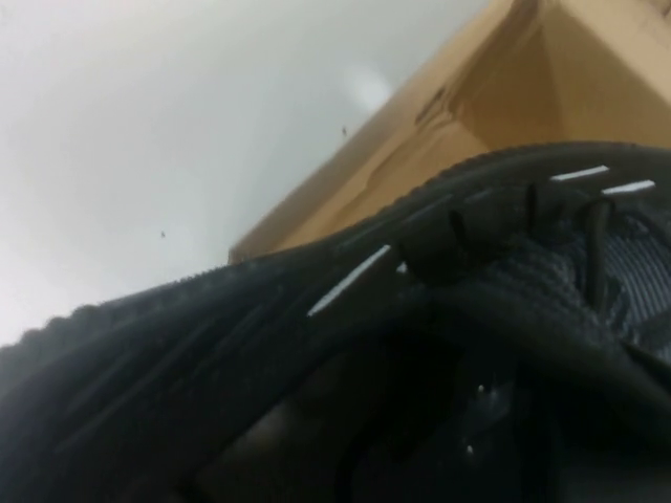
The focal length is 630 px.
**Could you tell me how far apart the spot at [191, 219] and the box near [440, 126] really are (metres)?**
approximately 0.183 metres

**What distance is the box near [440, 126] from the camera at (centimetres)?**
approximately 44.1 centimetres

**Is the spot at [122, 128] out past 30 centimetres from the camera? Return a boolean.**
true

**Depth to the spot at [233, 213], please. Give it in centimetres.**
approximately 40.9 centimetres

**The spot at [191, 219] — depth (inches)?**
approximately 15.9 inches

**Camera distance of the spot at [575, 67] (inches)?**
approximately 13.7 inches

